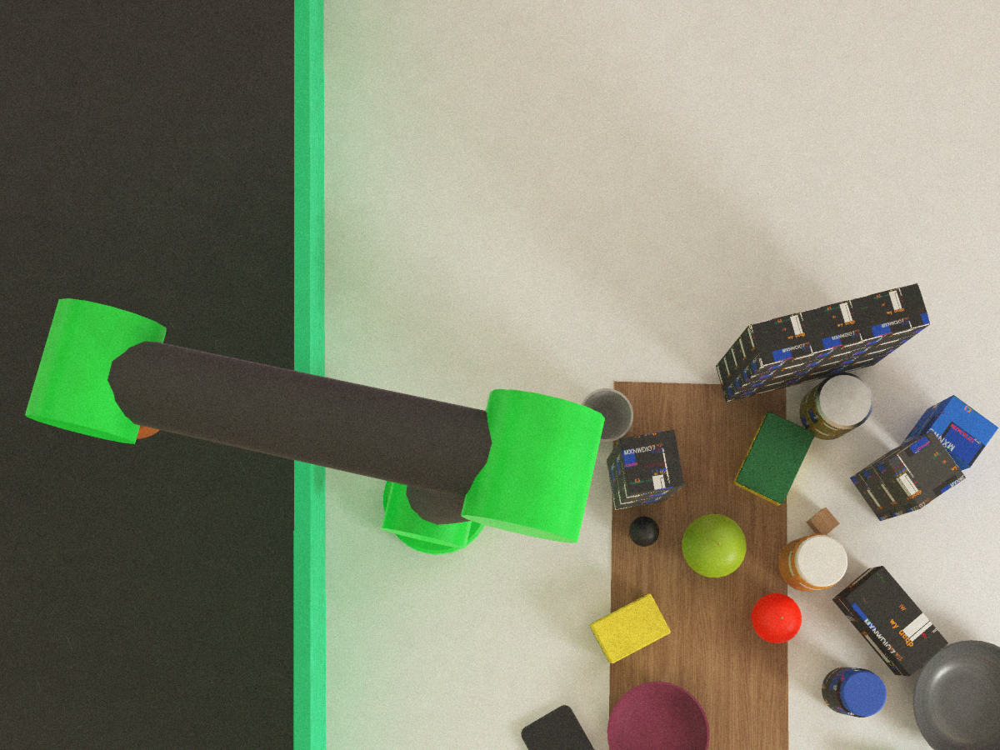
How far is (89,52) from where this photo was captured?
305.6 cm

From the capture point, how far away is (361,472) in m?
1.350

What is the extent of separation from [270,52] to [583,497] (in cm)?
200.1

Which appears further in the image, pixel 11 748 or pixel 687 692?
pixel 11 748

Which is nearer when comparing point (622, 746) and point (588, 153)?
point (622, 746)

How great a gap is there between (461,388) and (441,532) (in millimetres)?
267

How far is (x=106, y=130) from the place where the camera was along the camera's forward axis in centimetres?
302.5

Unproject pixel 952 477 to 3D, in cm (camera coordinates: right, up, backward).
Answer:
(54.9, -12.5, -176.2)

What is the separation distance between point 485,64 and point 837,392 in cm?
67.6

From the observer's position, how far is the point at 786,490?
75.52 inches

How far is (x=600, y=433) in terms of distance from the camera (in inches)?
52.31

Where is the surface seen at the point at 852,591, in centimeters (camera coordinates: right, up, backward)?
(45.1, -27.6, -185.3)

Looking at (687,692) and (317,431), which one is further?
(687,692)

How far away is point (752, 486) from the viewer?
1.919 metres

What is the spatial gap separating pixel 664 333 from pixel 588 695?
496mm

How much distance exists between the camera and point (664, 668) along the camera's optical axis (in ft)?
6.246

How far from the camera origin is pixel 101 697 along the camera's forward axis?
281.9cm
